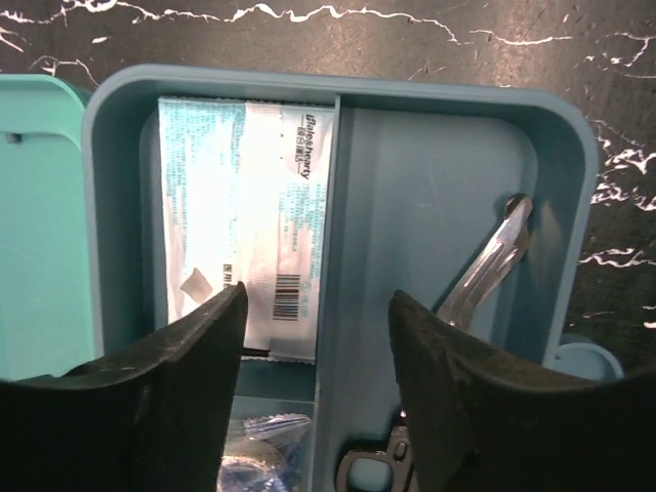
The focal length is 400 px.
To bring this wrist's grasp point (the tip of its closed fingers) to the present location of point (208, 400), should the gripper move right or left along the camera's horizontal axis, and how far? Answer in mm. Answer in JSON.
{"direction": "left", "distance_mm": 30}

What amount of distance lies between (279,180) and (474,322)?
0.307 feet

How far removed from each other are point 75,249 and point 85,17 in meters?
0.163

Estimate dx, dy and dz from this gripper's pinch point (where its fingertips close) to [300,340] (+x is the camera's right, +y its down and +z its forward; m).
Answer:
(-0.006, 0.017, 0.006)

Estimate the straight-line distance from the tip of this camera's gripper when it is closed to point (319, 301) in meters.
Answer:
0.002

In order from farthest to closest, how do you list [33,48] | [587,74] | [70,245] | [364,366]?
[33,48]
[587,74]
[70,245]
[364,366]

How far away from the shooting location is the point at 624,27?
21.5 centimetres

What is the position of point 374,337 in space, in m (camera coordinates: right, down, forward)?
(0.022, 0.036, 0.165)

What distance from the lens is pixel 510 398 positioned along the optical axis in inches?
2.33

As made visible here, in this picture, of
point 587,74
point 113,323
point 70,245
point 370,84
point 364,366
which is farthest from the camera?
point 587,74

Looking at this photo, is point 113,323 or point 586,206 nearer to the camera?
point 586,206

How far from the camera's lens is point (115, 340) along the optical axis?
0.145 m

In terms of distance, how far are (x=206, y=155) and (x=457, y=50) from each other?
17.0 centimetres

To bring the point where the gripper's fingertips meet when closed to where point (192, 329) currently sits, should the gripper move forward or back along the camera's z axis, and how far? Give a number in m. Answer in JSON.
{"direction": "back", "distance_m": 0.044}

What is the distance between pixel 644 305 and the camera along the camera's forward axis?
9.71 inches

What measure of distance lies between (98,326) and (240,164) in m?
0.073

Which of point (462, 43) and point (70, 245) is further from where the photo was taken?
point (462, 43)

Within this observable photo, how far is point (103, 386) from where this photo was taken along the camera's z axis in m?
0.060

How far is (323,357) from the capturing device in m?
0.166

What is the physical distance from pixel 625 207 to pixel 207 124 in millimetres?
242

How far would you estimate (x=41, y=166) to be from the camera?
186mm

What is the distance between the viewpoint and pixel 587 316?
25.3cm

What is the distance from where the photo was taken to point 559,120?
0.118 m

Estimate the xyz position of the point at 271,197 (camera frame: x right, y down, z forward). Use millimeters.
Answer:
(-17, -18, 141)

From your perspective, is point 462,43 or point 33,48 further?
point 33,48

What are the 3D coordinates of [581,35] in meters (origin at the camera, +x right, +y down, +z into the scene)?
(0.144, -0.117, 0.219)

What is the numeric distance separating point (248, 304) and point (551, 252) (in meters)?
0.108
